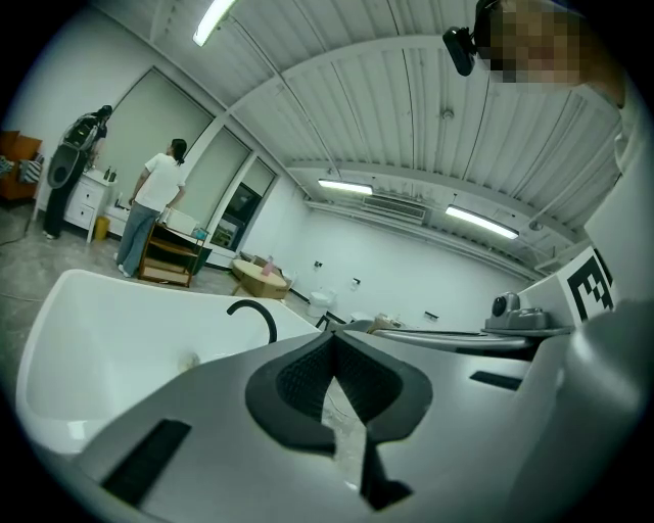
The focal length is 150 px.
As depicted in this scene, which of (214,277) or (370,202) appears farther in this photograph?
(370,202)

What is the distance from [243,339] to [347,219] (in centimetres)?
342.1

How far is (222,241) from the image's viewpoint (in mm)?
2838

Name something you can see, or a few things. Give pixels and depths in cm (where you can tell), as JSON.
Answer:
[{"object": "tub", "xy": [93, 336]}, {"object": "spout", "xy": [270, 321], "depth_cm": 44.1}]

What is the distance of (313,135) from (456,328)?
4293mm

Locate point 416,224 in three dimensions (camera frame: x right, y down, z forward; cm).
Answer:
(174.1, -71.1, 276.6)

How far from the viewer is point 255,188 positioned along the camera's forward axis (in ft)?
9.836

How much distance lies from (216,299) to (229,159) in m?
2.787

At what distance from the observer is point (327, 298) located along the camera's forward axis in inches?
122.44

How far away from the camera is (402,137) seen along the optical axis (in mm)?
1457

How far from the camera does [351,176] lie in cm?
267.9

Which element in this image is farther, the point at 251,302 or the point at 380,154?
the point at 380,154

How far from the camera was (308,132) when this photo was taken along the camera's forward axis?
1994 mm

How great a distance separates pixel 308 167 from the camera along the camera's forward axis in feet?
8.939

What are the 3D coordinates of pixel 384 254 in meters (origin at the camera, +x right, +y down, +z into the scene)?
(1.243, -0.118, 3.272)

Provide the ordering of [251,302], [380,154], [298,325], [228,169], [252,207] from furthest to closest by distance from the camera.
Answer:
[252,207] > [228,169] > [380,154] > [298,325] > [251,302]

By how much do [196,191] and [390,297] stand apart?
4.162 meters

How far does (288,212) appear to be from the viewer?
380.3cm
